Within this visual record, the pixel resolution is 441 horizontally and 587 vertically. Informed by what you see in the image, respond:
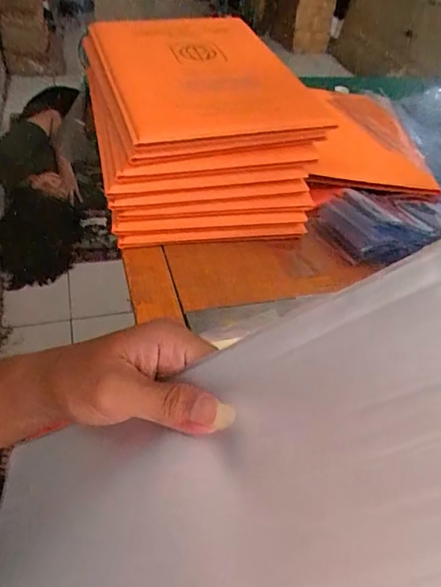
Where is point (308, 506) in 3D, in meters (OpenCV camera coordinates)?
(0.042, 0.103, 0.223)

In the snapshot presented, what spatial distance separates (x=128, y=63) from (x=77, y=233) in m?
1.477

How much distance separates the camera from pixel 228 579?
0.735 feet

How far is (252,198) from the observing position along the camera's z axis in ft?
1.893

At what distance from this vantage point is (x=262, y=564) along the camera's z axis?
0.221 meters

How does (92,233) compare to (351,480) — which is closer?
(351,480)

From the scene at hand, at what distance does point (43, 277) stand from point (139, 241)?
1479 millimetres

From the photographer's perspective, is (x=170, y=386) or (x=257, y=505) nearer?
(x=257, y=505)

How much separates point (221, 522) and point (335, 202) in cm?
52.2

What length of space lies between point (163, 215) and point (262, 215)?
12.7 centimetres

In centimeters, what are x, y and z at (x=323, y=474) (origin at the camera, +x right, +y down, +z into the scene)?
(5.0, 8.7, 22.5)

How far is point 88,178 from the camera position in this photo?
2304mm

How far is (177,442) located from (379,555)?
0.120 metres

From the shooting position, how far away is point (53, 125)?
2.399 metres

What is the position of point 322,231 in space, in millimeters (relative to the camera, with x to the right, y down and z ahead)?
(140, -86, 638)

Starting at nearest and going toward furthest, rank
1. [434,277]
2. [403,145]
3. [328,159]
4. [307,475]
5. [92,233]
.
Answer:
[434,277] < [307,475] < [328,159] < [403,145] < [92,233]

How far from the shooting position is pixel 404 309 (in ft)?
0.694

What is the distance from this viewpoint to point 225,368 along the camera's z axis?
257 millimetres

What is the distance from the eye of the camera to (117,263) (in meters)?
1.899

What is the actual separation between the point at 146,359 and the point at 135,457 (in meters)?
0.063

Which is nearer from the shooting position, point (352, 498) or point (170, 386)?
point (352, 498)

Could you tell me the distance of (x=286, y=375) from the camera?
0.242 meters

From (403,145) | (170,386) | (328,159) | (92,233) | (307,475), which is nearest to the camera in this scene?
(307,475)
